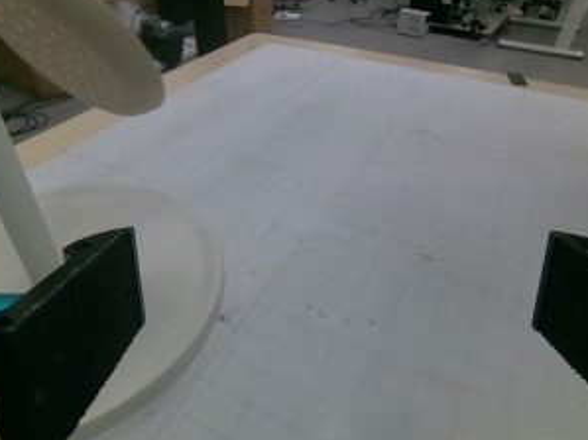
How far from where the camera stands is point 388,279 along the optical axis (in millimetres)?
282

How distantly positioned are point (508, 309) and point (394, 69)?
0.428 meters

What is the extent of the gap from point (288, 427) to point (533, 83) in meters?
0.594

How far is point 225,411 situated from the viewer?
210 mm

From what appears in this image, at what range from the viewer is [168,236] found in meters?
0.295

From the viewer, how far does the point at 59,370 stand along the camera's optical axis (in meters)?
0.068

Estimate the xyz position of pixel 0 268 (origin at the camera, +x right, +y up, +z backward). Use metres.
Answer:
(-0.185, -0.030, -0.268)

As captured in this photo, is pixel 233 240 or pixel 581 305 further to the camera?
pixel 233 240

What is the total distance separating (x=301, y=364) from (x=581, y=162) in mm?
353

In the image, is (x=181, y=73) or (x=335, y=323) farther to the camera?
(x=181, y=73)

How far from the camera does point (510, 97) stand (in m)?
0.534

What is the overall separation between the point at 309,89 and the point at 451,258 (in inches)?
12.41

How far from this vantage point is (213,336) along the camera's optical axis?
24.5cm

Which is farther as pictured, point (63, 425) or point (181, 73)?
point (181, 73)

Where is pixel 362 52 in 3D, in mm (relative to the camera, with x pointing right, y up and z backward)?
(110, 268, -681)

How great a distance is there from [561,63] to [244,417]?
11.038ft

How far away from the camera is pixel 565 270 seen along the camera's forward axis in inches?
3.03

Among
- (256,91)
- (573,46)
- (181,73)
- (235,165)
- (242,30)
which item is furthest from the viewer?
(573,46)

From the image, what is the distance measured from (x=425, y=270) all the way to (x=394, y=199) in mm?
82

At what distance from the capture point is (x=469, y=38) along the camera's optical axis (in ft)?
10.394

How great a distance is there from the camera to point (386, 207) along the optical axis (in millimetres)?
345

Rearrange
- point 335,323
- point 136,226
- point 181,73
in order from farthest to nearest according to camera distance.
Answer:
point 181,73
point 136,226
point 335,323

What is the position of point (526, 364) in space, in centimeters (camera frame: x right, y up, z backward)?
(12.9, -8.0, -23.4)
